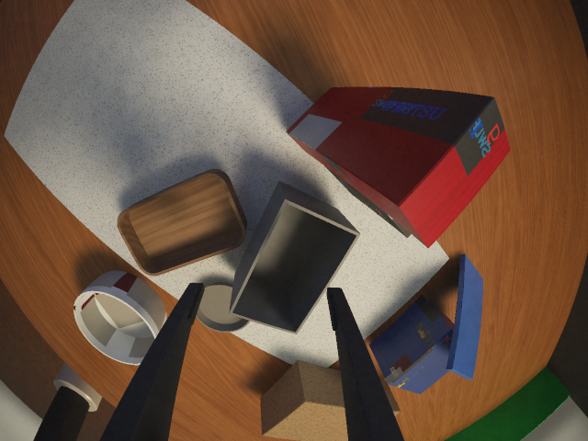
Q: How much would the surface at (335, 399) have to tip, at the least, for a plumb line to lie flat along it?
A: 0°
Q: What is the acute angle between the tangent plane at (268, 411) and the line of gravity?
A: 0°
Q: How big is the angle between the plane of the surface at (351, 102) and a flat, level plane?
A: 79°
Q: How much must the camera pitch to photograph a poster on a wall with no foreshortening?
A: 69°
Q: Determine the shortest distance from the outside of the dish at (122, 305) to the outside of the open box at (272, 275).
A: 8.4 cm
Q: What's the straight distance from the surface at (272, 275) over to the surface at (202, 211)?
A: 8.4 cm
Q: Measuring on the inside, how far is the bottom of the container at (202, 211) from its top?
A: 1.9 cm
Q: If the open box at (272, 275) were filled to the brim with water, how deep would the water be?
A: 5.5 cm
